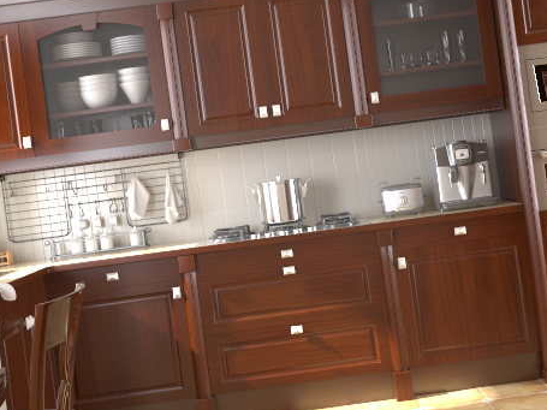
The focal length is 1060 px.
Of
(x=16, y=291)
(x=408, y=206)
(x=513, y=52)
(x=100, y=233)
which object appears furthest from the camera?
(x=100, y=233)

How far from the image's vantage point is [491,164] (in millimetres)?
5378

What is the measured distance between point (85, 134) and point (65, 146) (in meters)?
0.11

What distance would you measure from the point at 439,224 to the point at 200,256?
1.10 metres

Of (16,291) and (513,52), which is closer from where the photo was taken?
(16,291)

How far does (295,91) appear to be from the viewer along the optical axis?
194 inches

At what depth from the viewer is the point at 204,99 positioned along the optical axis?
4.94 metres

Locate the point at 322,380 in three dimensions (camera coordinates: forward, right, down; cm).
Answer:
(488, 23, 80)

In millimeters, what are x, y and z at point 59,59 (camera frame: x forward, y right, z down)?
(4955, -990, -676)

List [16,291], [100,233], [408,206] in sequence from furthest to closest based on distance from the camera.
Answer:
1. [100,233]
2. [408,206]
3. [16,291]

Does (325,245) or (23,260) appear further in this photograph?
(23,260)

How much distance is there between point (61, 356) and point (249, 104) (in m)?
3.03

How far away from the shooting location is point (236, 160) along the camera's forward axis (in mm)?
5410

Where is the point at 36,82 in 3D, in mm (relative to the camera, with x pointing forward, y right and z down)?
(4954, -1093, -569)

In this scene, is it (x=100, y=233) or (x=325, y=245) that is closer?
(x=325, y=245)

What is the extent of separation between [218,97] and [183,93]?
0.17 metres

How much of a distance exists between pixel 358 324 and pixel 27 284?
147cm

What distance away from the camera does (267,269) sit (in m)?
4.85

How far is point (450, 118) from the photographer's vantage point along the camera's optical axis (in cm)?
538

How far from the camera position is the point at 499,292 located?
4824 mm

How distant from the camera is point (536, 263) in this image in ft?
15.6

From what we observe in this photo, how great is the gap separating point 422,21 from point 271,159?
107 cm

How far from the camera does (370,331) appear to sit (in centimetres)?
485
